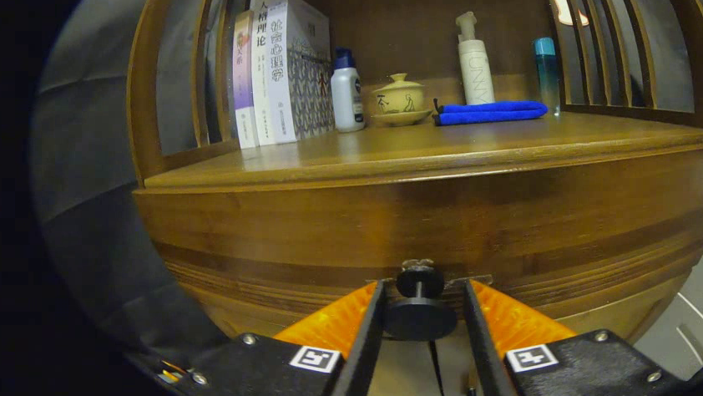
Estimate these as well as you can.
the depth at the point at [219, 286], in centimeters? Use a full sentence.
In camera coordinates, the point at [219, 286] has a depth of 21.7 cm.
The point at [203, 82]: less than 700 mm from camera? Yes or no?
yes
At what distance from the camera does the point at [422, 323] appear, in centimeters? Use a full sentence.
The camera is separated from the point at [422, 323] by 12.2 cm.
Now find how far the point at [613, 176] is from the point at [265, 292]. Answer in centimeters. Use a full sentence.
Going straight from the point at [265, 292] to the point at [613, 176] covers 25.2 cm.
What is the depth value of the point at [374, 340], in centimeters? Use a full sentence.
In camera coordinates, the point at [374, 340] has a depth of 10.5 cm.
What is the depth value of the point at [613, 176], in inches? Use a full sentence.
Along the camera's viewing axis, the point at [613, 176] is 3.9 in out.
